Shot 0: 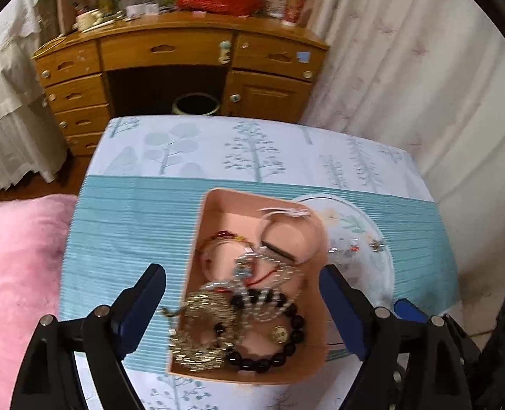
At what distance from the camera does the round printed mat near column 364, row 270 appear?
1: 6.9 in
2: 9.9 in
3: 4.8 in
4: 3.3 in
2: 9.9 in
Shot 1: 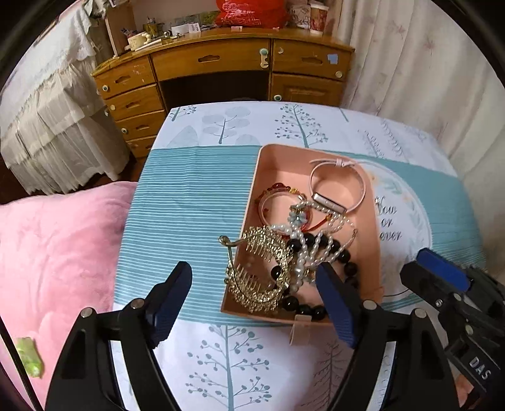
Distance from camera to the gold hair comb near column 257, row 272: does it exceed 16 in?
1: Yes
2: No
2: No
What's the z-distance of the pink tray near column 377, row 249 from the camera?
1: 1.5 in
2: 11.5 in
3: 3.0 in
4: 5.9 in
4: 5.9 in
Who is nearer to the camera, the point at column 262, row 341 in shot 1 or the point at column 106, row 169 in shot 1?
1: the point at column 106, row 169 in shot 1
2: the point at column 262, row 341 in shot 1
2: the point at column 262, row 341 in shot 1
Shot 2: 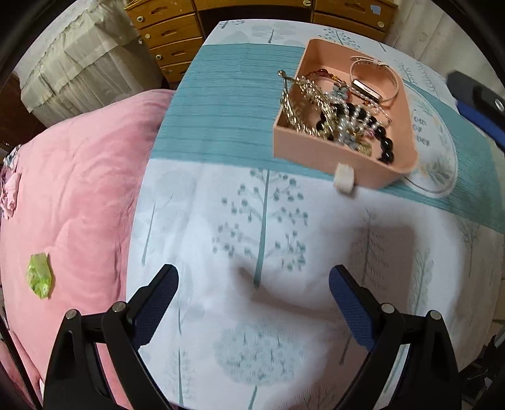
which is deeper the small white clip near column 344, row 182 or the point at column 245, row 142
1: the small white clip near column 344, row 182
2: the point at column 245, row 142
2: the point at column 245, row 142
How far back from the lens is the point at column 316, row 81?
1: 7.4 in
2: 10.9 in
1: 7.4 in
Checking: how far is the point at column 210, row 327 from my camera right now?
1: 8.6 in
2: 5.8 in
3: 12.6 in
2: 5.8 in
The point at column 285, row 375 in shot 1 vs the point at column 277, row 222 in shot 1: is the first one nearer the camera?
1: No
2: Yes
2: Yes
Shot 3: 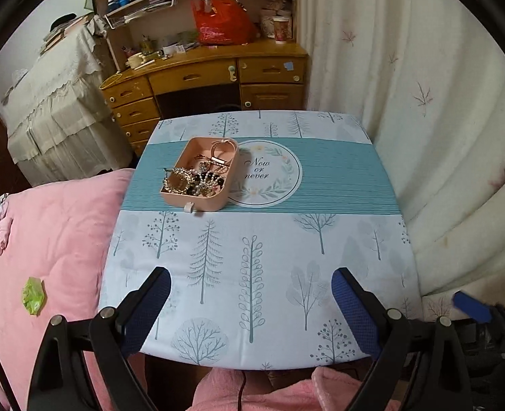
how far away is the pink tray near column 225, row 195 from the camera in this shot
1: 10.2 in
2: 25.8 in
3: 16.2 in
3: 16.2 in
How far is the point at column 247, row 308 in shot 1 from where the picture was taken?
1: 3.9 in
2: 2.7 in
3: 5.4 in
3: 5.4 in
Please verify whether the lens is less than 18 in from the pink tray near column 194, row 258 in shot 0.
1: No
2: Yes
2: Yes
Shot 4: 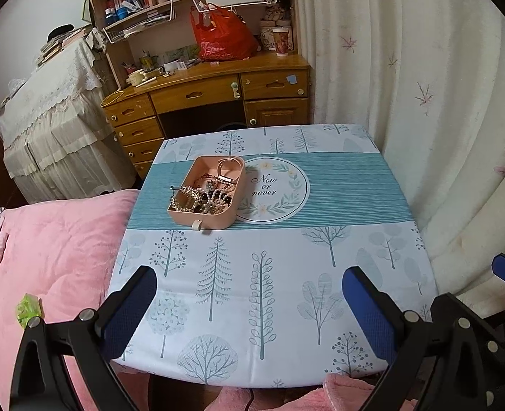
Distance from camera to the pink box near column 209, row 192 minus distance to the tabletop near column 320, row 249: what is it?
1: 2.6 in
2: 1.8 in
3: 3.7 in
3: 3.7 in
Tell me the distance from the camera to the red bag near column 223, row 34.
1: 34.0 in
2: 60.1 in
1: 34.0 in
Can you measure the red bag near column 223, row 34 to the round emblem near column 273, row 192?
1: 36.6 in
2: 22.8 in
1: 36.6 in
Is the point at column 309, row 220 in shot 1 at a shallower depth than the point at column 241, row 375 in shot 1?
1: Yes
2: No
2: No
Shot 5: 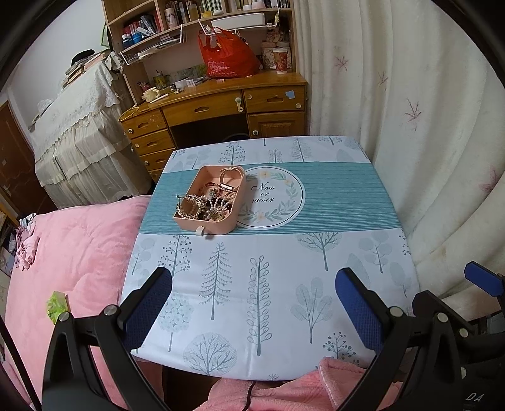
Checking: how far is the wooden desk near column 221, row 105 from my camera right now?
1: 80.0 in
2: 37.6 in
2: 37.6 in
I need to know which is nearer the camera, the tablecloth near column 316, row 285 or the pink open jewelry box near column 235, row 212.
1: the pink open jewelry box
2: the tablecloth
2: the tablecloth
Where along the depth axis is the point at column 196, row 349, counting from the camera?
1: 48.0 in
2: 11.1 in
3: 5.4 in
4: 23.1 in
2: 11.1 in
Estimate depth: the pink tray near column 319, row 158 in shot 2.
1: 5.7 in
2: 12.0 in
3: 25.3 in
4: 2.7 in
1: 5.7 in
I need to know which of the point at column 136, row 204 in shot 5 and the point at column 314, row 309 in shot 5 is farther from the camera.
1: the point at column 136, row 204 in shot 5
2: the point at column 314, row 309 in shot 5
1: the point at column 136, row 204 in shot 5
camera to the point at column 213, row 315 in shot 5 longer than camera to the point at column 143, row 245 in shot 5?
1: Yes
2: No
2: No
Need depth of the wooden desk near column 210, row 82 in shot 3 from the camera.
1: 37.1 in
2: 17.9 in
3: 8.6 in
1: 37.1 in
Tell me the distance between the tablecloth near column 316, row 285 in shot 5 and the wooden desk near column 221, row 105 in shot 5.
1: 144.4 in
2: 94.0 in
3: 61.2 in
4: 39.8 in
4: 39.8 in
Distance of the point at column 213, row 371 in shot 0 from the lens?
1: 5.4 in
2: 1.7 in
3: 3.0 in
1: 5.4 in
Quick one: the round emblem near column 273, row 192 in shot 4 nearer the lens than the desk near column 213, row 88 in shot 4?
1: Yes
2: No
1: Yes
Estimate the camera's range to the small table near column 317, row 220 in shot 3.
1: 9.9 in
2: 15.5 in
2: 15.5 in
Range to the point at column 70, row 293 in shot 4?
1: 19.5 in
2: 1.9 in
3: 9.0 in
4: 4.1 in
1: 19.5 in
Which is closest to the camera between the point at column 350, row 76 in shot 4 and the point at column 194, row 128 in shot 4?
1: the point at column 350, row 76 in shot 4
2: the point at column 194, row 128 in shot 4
1: the point at column 350, row 76 in shot 4
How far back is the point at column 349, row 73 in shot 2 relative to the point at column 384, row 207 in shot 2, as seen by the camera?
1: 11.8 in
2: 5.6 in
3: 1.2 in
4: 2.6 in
3: 1.2 in
